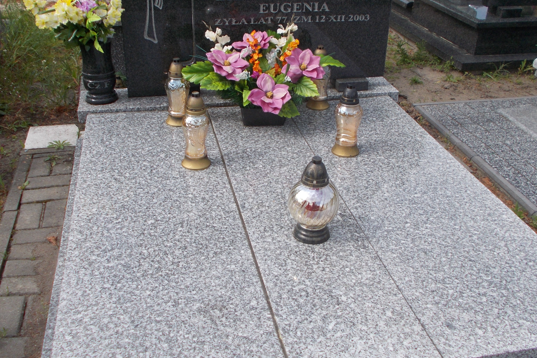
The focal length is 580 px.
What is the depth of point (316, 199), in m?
1.635
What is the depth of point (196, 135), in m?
2.043
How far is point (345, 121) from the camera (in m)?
2.148
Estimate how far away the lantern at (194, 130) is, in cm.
209.8
